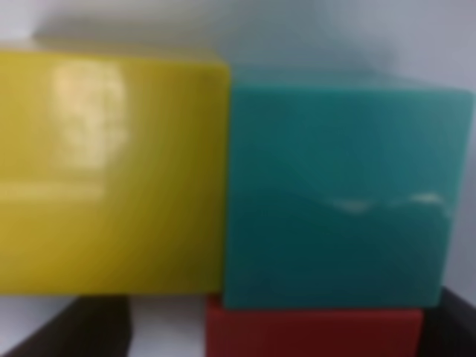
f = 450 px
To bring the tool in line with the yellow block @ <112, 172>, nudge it left.
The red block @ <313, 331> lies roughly 30 mm from the fingertips.
